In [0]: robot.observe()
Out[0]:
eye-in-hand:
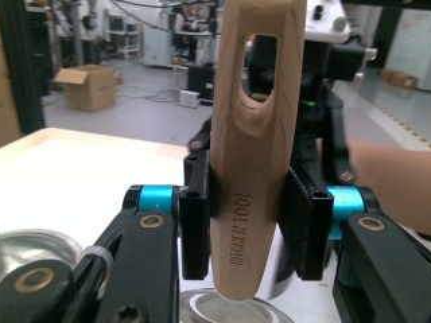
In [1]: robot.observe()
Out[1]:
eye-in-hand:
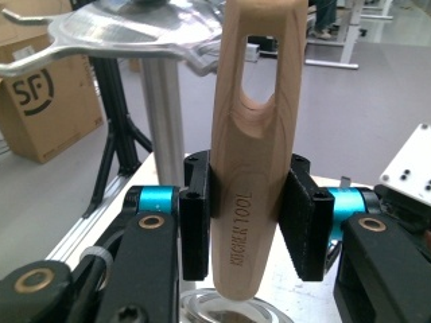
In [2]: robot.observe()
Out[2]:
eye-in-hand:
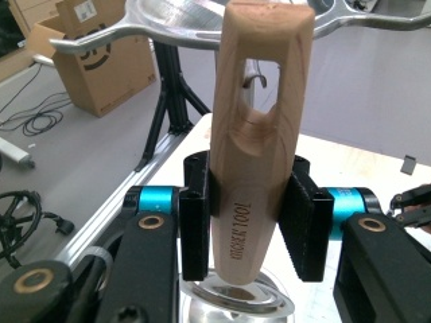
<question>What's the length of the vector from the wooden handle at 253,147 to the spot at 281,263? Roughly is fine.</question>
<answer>About 40 cm.</answer>
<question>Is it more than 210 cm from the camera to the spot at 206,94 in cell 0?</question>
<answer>Yep.</answer>
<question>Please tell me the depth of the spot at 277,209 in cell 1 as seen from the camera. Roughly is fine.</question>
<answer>About 10 cm.</answer>
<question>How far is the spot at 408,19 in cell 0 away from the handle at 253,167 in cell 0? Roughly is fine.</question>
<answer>About 607 cm.</answer>
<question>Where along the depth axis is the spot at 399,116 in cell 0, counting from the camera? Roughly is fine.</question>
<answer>About 337 cm.</answer>
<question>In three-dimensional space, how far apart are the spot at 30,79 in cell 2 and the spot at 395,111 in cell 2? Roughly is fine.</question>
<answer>About 252 cm.</answer>
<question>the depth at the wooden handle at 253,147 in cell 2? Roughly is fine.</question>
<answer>About 8 cm.</answer>
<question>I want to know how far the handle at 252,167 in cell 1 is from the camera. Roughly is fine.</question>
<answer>About 9 cm.</answer>
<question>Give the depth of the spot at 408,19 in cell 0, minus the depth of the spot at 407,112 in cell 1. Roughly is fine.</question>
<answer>262 cm.</answer>
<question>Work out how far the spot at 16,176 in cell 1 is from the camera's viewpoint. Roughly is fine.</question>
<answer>About 160 cm.</answer>
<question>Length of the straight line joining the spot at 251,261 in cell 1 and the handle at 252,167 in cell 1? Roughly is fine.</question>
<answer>About 5 cm.</answer>
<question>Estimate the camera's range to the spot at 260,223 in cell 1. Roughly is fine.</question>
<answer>About 10 cm.</answer>
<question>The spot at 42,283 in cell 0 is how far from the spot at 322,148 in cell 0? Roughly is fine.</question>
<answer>About 16 cm.</answer>
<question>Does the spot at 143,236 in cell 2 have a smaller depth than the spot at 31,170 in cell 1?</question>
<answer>Yep.</answer>
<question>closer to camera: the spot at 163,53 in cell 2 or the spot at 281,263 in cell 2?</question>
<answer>The spot at 281,263 in cell 2.</answer>
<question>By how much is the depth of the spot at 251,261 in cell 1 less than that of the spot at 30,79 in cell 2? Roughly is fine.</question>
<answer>209 cm.</answer>
